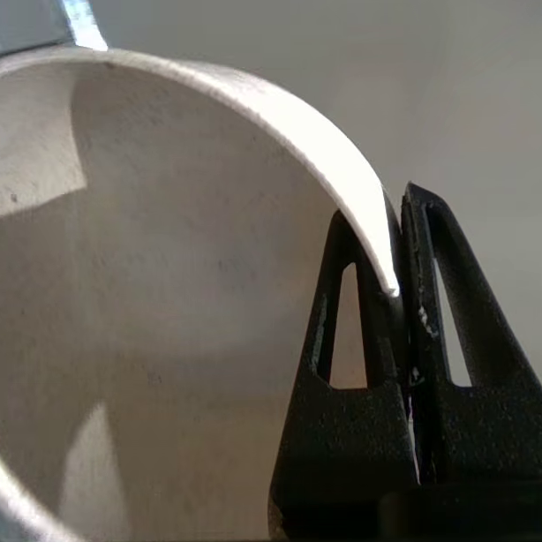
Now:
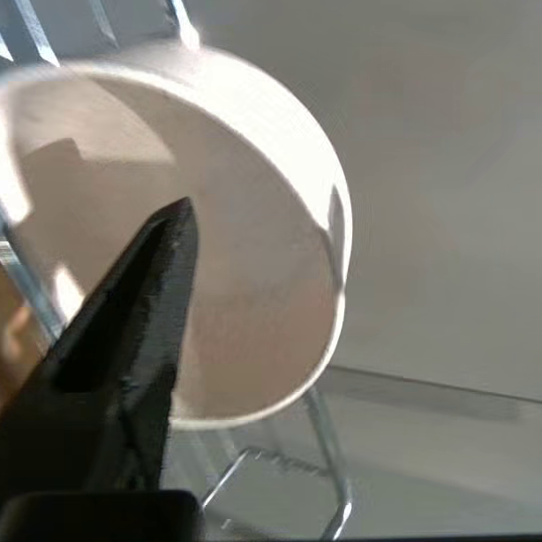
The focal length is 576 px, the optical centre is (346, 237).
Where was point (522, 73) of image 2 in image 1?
[472, 80]
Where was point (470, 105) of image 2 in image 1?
[417, 114]
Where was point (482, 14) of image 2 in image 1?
[431, 17]
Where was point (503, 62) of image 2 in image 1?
[453, 68]
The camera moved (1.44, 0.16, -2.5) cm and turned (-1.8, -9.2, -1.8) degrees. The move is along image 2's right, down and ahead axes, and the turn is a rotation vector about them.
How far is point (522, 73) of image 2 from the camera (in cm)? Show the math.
Match in image 1: (472, 80)
Lens distortion: small
With the camera's turn undone = (472, 80) rotated by (1.8, 9.2, 1.8) degrees = (581, 58)
Disparity in x = 581 - 522 = 59 px
Pixels from centre = 581 - 346 = 235 px
Depth = (focal length × move right - pixels from centre × move ahead) / disparity = (576 × 1.44 - 235 × (-2.5)) / 59 = (829.44 - (-587.5)) / 59 = 1416.94 / 59 = 24.0 cm
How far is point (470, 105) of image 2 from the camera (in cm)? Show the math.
Match in image 1: (417, 114)
Lens distortion: small
With the camera's turn undone = (417, 114) rotated by (1.8, 9.2, 1.8) degrees = (519, 94)
Disparity in x = 519 - 470 = 49 px
Pixels from centre = 519 - 346 = 173 px
Depth = (focal length × move right - pixels from centre × move ahead) / disparity = (576 × 1.44 - 173 × (-2.5)) / 49 = (829.44 - (-432.5)) / 49 = 1261.94 / 49 = 25.8 cm
